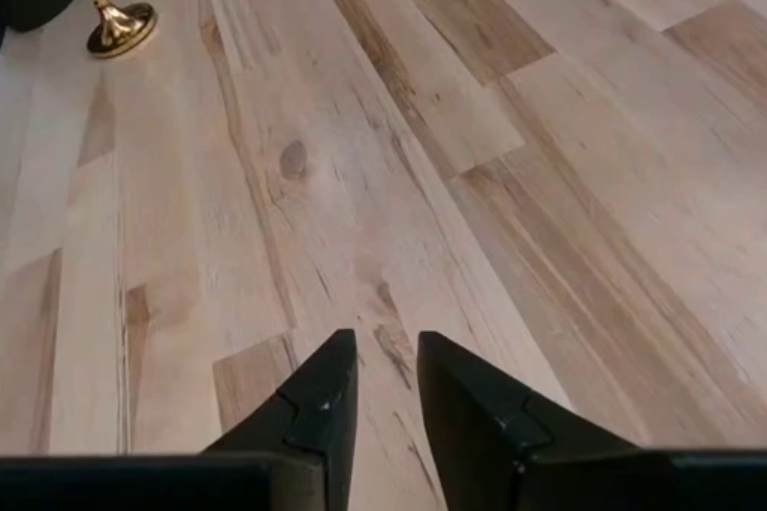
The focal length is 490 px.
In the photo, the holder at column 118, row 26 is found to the left of the gripper.
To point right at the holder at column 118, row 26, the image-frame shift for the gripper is up.
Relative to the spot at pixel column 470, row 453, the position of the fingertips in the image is higher.
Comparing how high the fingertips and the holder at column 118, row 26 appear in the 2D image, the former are lower.
